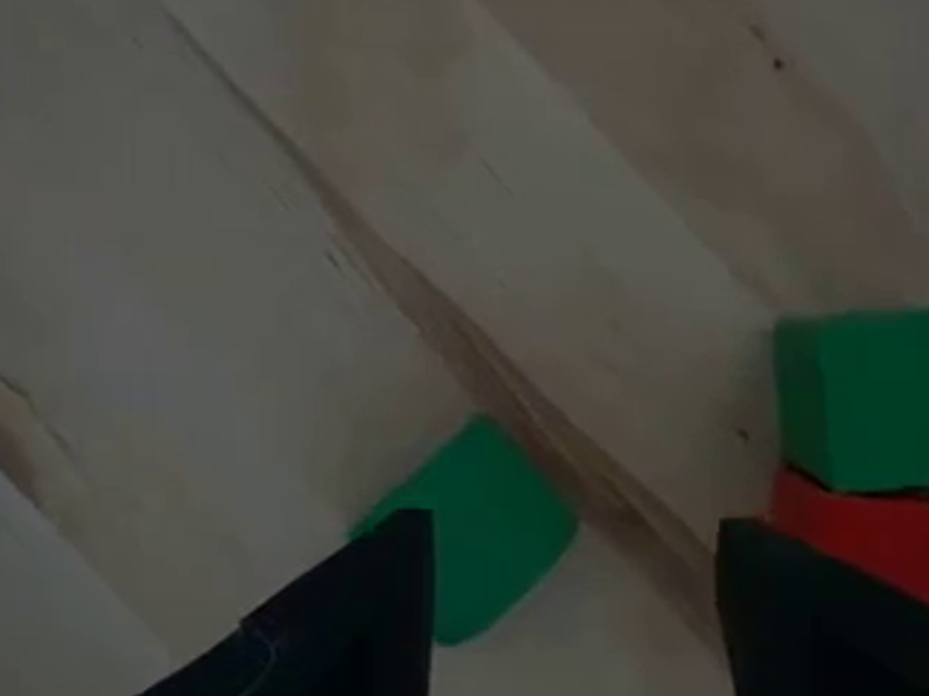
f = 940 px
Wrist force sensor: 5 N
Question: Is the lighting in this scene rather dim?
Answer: Yes, the whole scene looks quite dark.

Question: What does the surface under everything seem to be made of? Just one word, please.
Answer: Wood

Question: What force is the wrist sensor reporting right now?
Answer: The wrist sensor is reporting a force of 5 N.

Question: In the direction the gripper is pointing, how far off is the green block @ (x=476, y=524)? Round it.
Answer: ~0.06 metres

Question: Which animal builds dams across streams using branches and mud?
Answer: Beavers build dams across streams using branches and mud.

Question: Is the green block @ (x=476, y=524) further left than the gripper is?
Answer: yes

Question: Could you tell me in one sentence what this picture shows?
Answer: A dim close-up looks down past two dark gripper fingers at a few colored blocks resting on a wood-grained surface.

